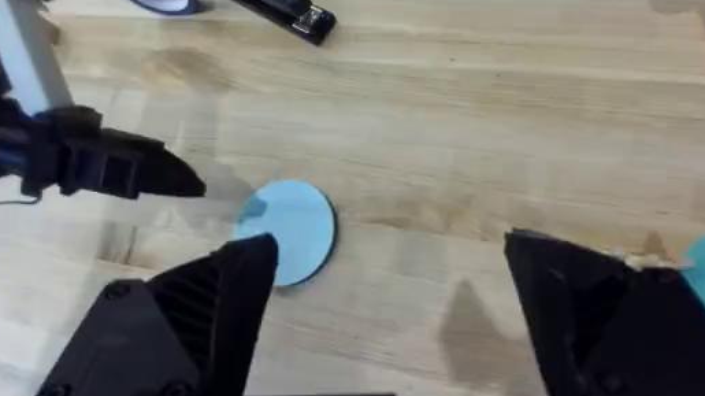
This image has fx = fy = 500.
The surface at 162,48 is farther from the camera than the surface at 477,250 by 186 millimeters.
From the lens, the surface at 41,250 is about 629 millimeters away.
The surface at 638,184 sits 450 millimeters from the camera.
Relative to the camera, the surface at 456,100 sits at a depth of 525 millimeters.
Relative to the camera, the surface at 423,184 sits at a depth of 511 millimeters.
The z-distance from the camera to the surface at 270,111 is 590 millimeters.
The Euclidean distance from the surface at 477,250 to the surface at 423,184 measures 87 millimeters.
